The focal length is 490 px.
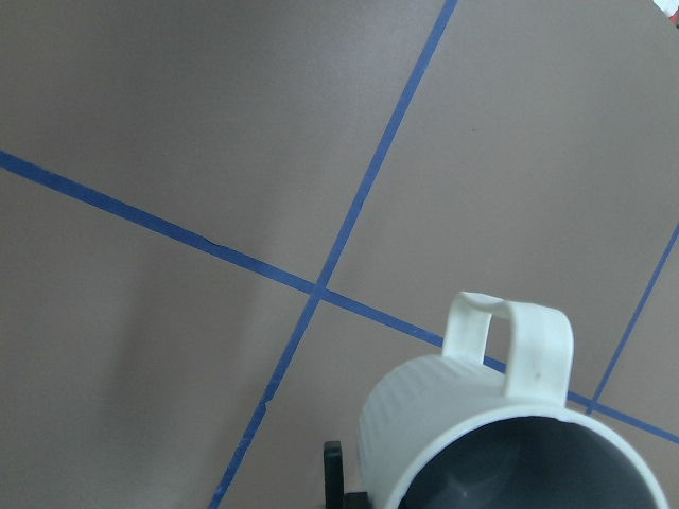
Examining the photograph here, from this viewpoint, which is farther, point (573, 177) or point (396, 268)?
point (573, 177)

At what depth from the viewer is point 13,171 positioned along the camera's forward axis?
1.008 ft

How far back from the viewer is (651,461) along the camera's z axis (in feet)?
2.191

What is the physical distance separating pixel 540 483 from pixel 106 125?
320 millimetres

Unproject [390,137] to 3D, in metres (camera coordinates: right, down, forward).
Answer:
(0.042, -0.099, 0.407)

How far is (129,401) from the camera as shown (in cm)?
36.6

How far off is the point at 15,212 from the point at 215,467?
0.802 feet

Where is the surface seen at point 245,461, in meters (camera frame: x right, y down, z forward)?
(-0.080, 0.172, 0.416)

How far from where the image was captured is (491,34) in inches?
16.72

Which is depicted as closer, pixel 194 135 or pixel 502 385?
pixel 502 385

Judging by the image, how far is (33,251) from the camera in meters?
0.321

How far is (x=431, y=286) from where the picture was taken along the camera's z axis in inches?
17.94

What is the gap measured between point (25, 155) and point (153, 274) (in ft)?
0.357

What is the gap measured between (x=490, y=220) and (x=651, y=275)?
25.9 cm

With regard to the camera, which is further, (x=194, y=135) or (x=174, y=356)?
(x=174, y=356)

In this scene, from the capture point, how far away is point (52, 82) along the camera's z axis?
306 mm

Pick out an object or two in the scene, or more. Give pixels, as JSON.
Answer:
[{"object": "cup", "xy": [477, 444]}]

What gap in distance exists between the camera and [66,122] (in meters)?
0.313
